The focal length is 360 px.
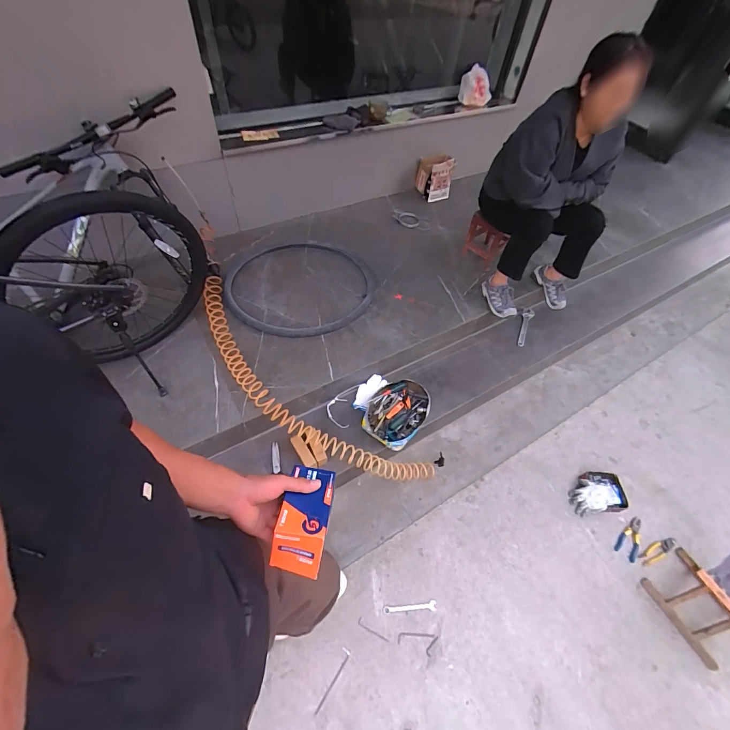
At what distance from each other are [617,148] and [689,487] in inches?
55.92

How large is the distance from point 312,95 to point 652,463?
9.060ft

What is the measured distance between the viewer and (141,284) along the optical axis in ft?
3.98

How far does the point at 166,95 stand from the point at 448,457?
1.79 metres

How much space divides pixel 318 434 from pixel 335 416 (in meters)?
0.16

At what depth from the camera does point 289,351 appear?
5.099 ft

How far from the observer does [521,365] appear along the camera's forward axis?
175.9 cm

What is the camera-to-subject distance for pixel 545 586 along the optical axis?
1344mm

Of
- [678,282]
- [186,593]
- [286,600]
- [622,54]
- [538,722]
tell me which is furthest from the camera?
[678,282]

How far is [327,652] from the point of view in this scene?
1.19 metres

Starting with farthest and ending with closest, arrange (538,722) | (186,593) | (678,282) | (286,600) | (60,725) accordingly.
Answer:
1. (678,282)
2. (538,722)
3. (286,600)
4. (186,593)
5. (60,725)

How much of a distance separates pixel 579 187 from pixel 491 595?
1578 millimetres

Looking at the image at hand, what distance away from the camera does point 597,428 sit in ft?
5.63

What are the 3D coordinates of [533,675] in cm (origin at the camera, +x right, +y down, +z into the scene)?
(55.4, 102.2, 119.9)

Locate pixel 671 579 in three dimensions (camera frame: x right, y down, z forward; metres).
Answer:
(1.148, 0.805, 1.366)

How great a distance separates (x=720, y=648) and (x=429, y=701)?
3.483ft

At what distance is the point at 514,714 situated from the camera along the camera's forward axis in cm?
113.7

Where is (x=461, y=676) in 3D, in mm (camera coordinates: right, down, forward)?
(312, 1006, 1178)

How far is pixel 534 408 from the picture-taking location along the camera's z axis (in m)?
1.79

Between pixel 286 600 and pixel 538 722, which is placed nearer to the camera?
pixel 286 600

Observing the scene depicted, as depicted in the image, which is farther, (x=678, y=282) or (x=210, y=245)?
(x=678, y=282)

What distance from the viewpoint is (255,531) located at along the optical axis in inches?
22.98

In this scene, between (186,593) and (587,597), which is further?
(587,597)
